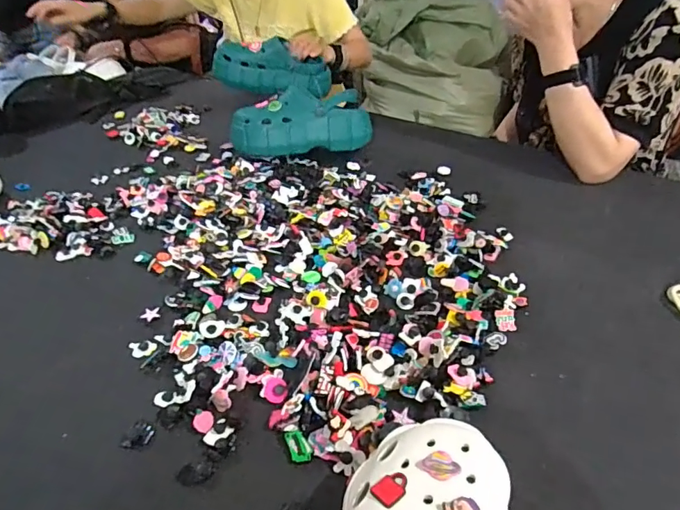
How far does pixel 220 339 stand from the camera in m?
0.555

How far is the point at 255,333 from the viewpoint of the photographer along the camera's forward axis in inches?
22.01

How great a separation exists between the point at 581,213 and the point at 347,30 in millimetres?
848

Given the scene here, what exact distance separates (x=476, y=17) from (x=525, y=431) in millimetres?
2200

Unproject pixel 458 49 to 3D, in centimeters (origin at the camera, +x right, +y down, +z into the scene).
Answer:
(54.1, -93.9, 213.9)

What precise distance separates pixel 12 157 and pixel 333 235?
0.774m

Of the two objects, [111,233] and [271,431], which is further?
[111,233]

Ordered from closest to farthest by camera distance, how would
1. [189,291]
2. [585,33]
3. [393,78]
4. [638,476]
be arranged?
[638,476] < [189,291] < [585,33] < [393,78]

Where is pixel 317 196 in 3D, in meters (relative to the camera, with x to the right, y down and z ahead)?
(-0.035, -0.094, 0.757)

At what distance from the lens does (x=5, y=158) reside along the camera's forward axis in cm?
100.4

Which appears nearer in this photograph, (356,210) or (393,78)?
(356,210)

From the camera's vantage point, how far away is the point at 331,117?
866 mm

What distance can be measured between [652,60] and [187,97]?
103.4 centimetres

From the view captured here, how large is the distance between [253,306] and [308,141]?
1.238 ft

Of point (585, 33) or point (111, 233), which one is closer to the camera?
point (111, 233)

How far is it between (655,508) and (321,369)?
0.317m

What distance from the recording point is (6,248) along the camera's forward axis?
2.435ft

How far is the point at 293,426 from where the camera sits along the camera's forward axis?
460mm

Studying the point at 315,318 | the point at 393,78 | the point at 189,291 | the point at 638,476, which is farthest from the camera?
the point at 393,78

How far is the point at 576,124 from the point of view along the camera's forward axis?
2.513 ft

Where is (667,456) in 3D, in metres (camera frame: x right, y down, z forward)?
(0.297, 0.182, 0.415)

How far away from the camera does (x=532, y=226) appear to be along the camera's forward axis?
0.712m

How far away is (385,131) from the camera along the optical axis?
1.059 m
